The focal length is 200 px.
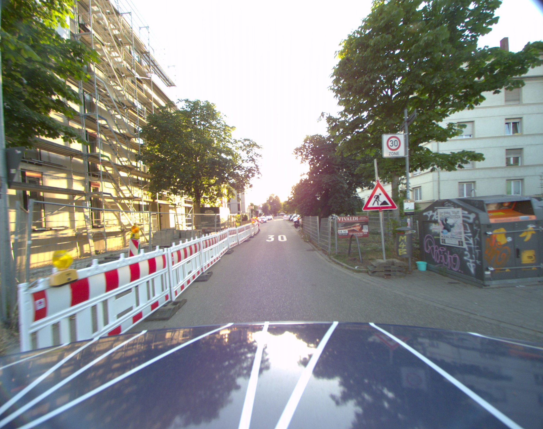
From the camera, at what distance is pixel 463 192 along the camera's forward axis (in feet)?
69.4

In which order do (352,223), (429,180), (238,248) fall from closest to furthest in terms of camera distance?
(352,223) < (238,248) < (429,180)

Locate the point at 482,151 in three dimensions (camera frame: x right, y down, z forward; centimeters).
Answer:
(2100, -626, 2087)

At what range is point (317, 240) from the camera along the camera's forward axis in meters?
10.8

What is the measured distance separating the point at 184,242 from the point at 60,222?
6.01 m

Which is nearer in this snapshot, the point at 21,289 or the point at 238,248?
the point at 21,289

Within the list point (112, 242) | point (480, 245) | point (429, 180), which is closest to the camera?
point (480, 245)

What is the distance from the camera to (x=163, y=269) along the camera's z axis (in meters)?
3.62

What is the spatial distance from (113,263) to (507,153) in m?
33.3

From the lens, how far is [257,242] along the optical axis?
1421 cm

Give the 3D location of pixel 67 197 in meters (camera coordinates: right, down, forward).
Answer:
(-10.72, -0.86, 10.53)

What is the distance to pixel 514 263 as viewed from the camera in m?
3.93

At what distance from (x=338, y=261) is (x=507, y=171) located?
2574 cm

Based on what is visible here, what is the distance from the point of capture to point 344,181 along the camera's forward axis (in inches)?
488

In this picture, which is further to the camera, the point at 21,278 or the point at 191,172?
the point at 191,172

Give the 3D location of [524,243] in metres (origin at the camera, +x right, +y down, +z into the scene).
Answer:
(4.67, 0.55, 3.85)

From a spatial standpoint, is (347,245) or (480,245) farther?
(347,245)

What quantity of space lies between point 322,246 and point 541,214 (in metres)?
6.31

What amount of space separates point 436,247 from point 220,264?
6.80 metres

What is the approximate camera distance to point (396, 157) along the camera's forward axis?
526cm

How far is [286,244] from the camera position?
40.9 feet

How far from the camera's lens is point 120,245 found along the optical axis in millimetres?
13729

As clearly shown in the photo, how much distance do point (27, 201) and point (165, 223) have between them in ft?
38.5
